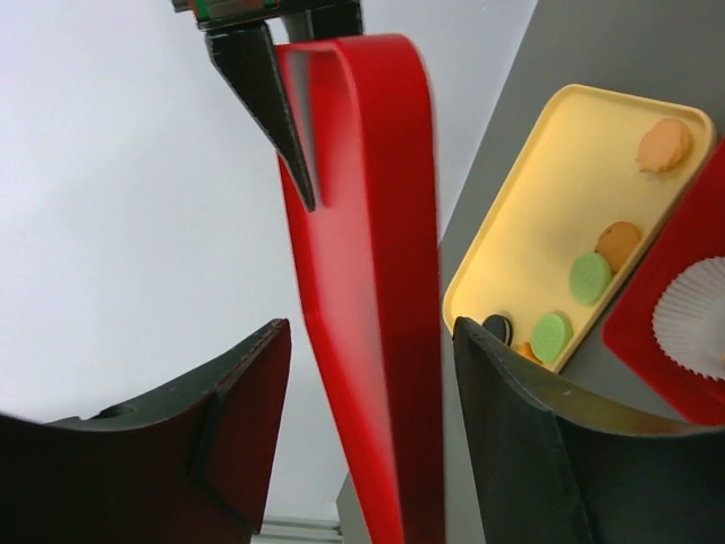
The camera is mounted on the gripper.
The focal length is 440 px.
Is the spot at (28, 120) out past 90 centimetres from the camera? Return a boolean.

False

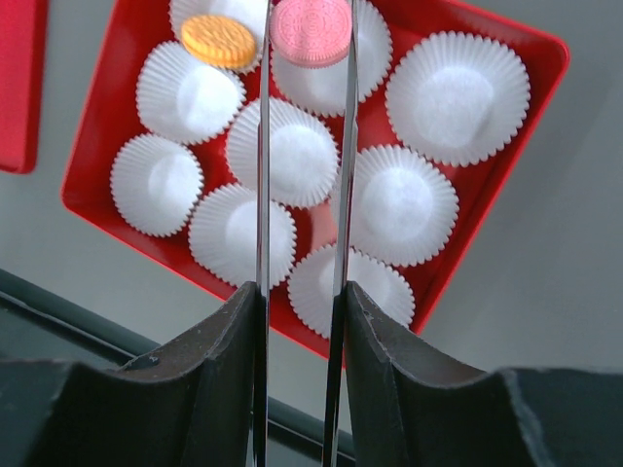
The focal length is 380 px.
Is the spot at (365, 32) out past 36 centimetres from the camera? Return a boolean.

False

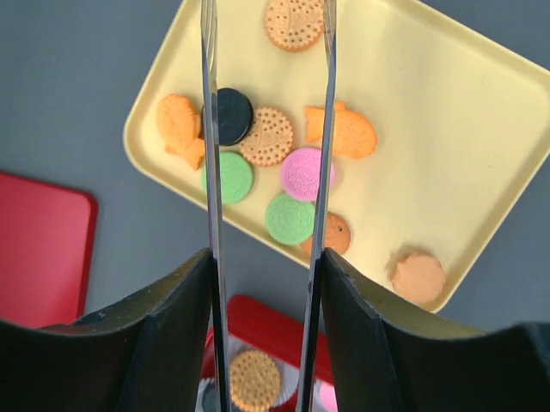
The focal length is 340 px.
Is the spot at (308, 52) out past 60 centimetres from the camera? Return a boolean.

False

